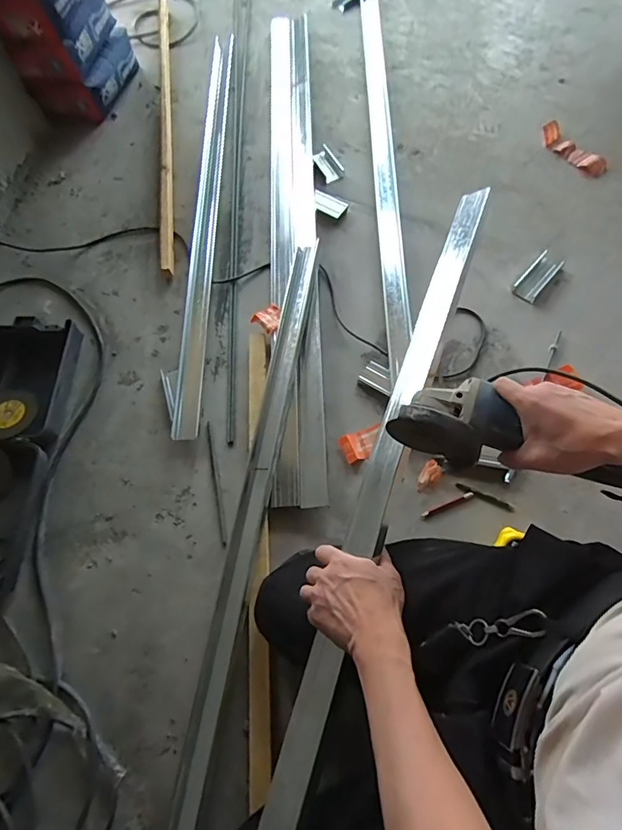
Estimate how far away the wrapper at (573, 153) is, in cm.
107.8
